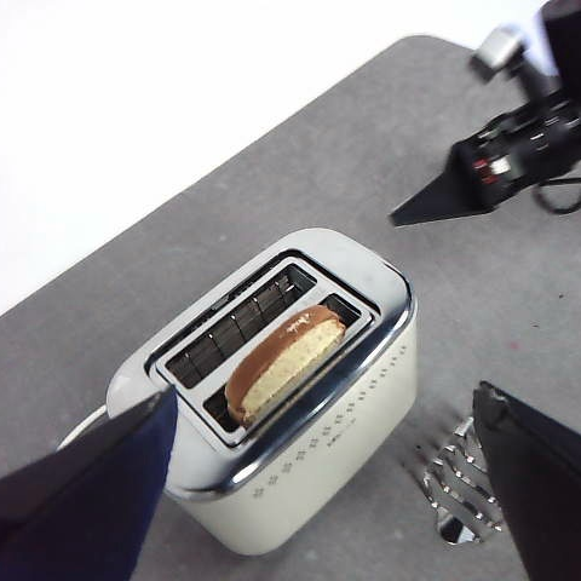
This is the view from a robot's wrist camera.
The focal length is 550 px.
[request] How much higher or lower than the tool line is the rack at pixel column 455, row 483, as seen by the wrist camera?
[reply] 0.285 metres down.
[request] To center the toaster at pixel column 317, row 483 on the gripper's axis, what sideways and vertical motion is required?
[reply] 0.007 metres left and 0.246 metres down.
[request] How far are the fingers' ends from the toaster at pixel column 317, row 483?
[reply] 0.364 metres.
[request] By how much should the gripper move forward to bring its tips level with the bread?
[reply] 0.252 metres.
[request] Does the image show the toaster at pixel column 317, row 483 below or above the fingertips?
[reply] Below.
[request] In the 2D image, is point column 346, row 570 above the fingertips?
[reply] No.
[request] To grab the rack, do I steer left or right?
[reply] Right.
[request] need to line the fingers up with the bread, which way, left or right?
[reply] Left.
